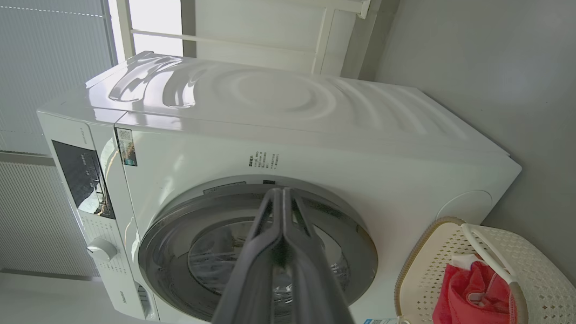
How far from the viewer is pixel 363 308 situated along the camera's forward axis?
0.681 meters

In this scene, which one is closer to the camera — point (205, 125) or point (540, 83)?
point (205, 125)

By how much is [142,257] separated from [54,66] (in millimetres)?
1626

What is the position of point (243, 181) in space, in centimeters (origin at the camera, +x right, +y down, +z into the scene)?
(-7.8, 3.4, 44.7)

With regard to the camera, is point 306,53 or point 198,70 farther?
point 306,53

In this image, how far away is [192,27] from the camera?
1264 millimetres

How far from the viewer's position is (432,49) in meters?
0.847

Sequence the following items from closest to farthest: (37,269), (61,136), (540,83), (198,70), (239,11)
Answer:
(61,136) < (540,83) < (198,70) < (239,11) < (37,269)

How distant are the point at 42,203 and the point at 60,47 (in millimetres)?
1152

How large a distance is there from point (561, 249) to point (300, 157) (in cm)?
45.5

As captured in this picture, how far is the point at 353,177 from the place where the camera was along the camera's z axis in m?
0.471

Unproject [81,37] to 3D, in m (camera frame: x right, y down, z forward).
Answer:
(-1.149, -0.694, 1.403)

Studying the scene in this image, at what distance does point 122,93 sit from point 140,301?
52.9 cm

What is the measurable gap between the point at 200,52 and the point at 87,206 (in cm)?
104.6

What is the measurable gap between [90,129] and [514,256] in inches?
26.76

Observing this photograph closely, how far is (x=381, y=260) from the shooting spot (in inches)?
23.02

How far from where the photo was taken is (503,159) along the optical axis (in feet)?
1.645

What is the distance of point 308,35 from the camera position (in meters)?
1.308

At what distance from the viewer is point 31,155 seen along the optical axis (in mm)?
1643

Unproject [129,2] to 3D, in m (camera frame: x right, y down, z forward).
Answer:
(-0.731, -0.734, 1.190)

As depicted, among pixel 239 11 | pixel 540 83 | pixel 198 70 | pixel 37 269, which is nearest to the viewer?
pixel 540 83

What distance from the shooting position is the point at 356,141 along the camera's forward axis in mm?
480

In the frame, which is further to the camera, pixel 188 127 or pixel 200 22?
pixel 200 22
